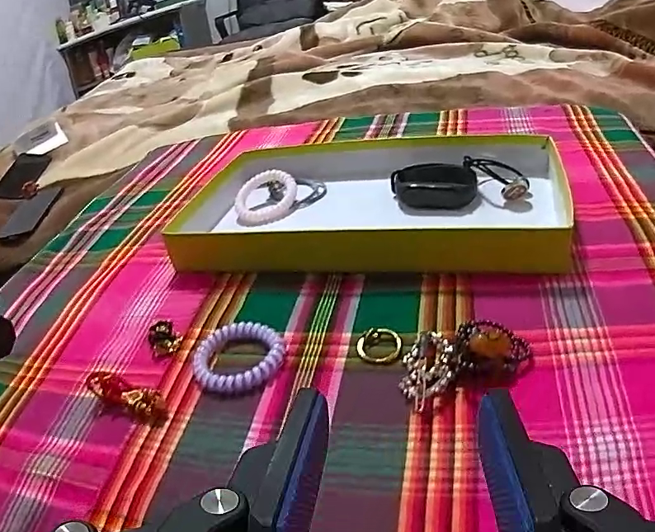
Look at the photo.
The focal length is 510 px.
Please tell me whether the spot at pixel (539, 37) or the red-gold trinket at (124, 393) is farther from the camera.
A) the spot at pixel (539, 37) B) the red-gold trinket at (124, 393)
A
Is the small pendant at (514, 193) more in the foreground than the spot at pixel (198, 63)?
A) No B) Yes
B
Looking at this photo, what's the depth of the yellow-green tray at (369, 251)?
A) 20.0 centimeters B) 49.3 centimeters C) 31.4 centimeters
C
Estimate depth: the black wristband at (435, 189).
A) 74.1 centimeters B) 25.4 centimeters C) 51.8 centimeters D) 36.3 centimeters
D
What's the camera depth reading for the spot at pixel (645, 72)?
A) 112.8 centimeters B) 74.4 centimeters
B
